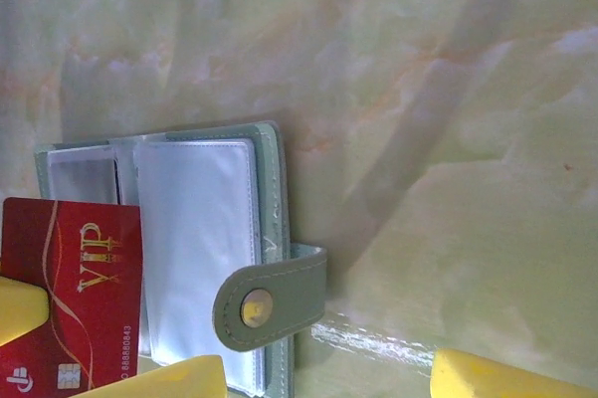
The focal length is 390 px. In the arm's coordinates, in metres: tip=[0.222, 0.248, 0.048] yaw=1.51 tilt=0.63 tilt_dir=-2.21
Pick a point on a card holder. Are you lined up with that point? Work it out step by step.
Card holder: at (289, 271)
Spot straight below the gripper: (386, 322)
Offset right in the picture ≈ -0.018 m
Offset up in the picture ≈ 0.020 m
Picture right, in the arm's axes = (cos(yaw), sin(yaw)) = (cos(1.51), sin(1.51)) = (0.061, 0.998)
Picture up, in the arm's axes = (-sin(yaw), cos(yaw)) = (-0.998, 0.061)
Move = offset right · picture right + offset up · picture up = -0.018 · (0.061, 0.998) + 0.020 · (-0.998, 0.061) = (-0.021, -0.017) m
New position = tip + move = (0.222, 0.248) + (-0.021, -0.017) = (0.201, 0.231) m
Distance to move = √((-0.021)² + (-0.017)²) = 0.027 m
Lined up (within 0.02 m)? 0.027 ≥ 0.02, so no
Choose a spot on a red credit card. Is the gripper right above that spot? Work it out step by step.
Red credit card: at (74, 249)
Spot straight below the gripper: (386, 322)
Offset right in the picture ≈ -0.125 m
Offset up in the picture ≈ 0.019 m
Picture right, in the arm's axes = (cos(yaw), sin(yaw)) = (cos(1.51), sin(1.51)) = (0.061, 0.998)
Picture up, in the arm's axes = (-sin(yaw), cos(yaw)) = (-0.998, 0.061)
Move = offset right · picture right + offset up · picture up = -0.125 · (0.061, 0.998) + 0.019 · (-0.998, 0.061) = (-0.027, -0.124) m
New position = tip + move = (0.222, 0.248) + (-0.027, -0.124) = (0.195, 0.124) m
Distance to move = √((-0.027)² + (-0.124)²) = 0.127 m
Lined up (within 0.02 m)? 0.127 ≥ 0.02, so no
